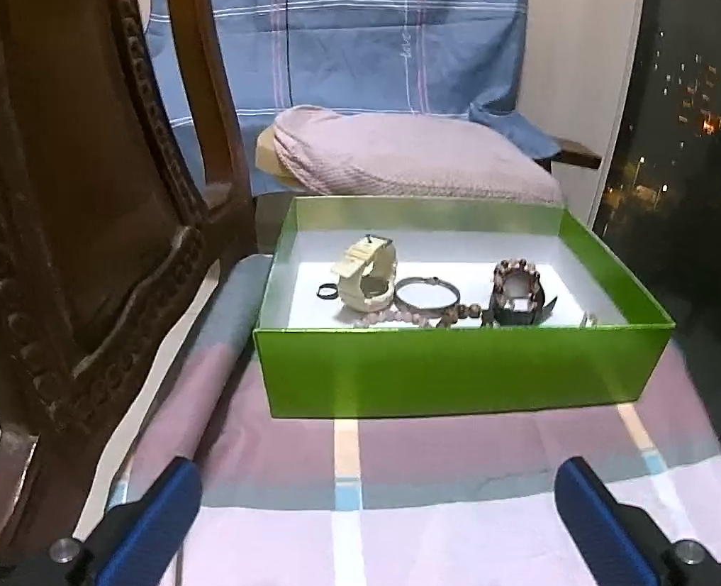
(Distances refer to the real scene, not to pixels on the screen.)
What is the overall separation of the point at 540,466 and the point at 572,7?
1171 millimetres

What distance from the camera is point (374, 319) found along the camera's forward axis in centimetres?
35.5

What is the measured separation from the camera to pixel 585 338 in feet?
0.786

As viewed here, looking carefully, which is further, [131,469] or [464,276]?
[464,276]

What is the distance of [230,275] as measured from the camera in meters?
0.356

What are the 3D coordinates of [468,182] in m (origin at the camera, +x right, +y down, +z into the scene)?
(0.117, -0.123, 0.461)

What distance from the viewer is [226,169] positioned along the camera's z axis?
1.168ft

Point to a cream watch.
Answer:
(369,282)

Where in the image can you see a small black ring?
(327, 292)

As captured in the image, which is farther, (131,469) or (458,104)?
(458,104)

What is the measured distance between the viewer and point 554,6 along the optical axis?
0.877 metres

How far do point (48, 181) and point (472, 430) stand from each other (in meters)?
0.276

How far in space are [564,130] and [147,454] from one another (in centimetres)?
123.4

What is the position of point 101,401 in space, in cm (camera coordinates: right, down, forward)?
(-12.3, 4.8, 17.4)

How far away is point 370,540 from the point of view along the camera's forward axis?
0.200 metres

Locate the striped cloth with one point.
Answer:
(410, 557)

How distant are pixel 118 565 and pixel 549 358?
0.814 feet

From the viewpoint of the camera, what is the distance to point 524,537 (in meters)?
0.198

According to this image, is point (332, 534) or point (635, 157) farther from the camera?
point (635, 157)

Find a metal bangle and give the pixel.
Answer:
(426, 294)

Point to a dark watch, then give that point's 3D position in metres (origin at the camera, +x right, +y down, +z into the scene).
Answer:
(518,299), at (0.141, 0.004, 0.373)

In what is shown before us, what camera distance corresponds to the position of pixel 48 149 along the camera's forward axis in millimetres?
150
